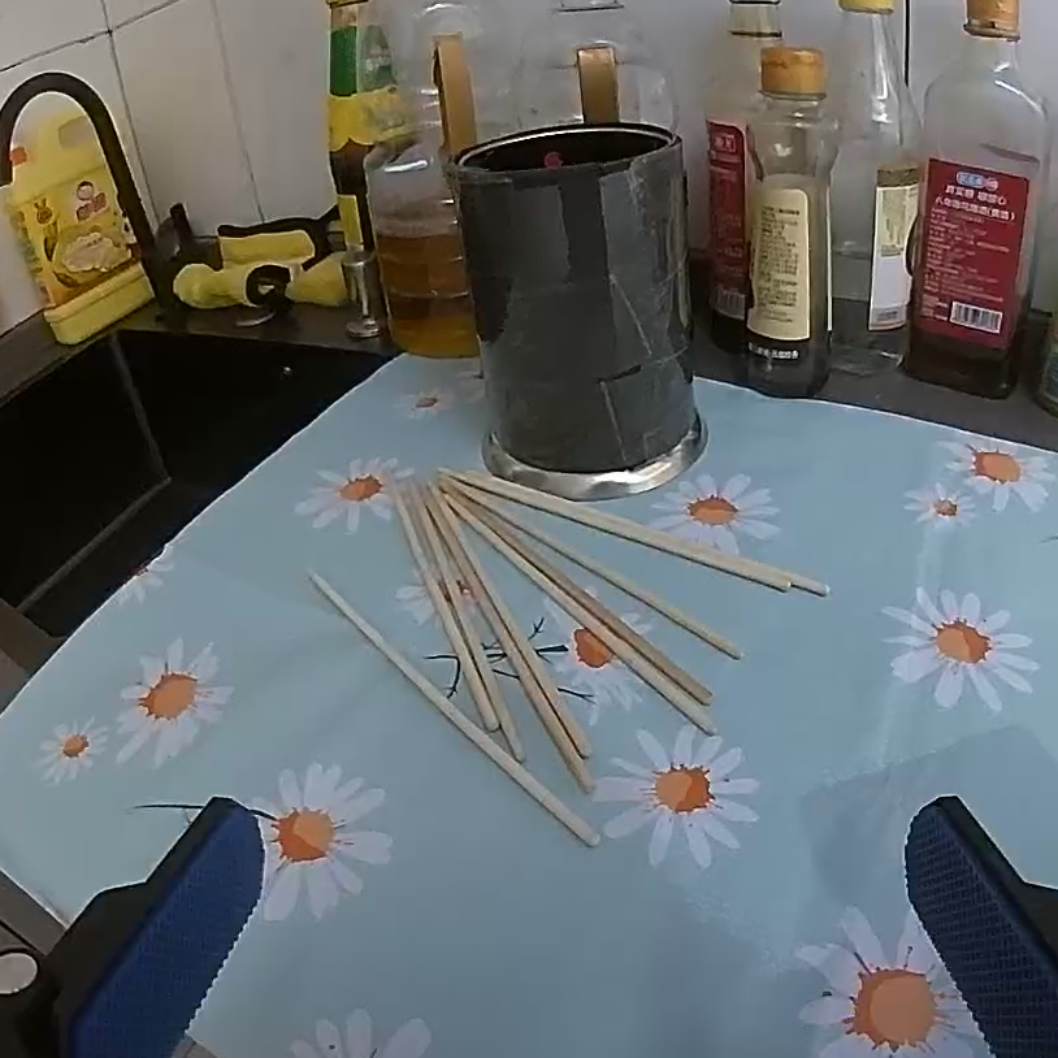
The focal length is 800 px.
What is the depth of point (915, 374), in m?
0.460
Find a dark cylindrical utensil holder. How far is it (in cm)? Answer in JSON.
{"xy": [584, 308], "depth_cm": 33.3}
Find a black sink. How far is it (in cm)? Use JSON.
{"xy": [51, 490], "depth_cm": 67.8}
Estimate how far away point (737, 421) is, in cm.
43.6
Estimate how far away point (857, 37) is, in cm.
34.5
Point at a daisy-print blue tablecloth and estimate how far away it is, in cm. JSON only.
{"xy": [844, 750], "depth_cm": 27.1}
